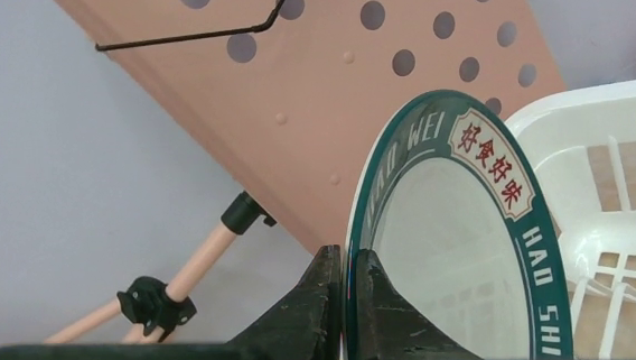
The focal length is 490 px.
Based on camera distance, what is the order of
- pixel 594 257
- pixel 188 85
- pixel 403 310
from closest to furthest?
1. pixel 403 310
2. pixel 188 85
3. pixel 594 257

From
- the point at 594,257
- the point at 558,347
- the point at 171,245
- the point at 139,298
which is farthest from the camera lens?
the point at 171,245

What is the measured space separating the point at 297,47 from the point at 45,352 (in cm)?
31.6

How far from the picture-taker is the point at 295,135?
0.352 metres

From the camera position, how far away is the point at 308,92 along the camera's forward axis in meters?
0.346

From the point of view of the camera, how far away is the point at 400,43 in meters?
0.358

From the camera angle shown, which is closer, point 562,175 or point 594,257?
point 562,175

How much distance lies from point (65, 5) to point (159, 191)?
18.4cm

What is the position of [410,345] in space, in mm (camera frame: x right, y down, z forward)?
(15, 26, 75)

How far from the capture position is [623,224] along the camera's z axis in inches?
14.49

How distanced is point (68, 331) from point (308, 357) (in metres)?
0.448

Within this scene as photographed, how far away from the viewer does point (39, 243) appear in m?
0.417

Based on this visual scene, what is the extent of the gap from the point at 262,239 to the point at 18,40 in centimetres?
24.9

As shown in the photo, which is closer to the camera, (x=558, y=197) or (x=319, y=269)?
(x=319, y=269)

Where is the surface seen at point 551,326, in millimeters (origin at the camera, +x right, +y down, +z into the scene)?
(117, 73, 232)

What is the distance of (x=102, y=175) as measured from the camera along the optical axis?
398mm

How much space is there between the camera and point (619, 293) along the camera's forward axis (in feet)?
1.129

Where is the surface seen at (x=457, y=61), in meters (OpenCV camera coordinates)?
(0.110, -0.093, 0.379)

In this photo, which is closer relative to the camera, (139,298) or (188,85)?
(188,85)

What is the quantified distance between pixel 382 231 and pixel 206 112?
7.33 inches

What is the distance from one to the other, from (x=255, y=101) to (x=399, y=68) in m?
0.111

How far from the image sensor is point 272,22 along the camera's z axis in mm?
320

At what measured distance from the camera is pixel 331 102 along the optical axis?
35.4 cm
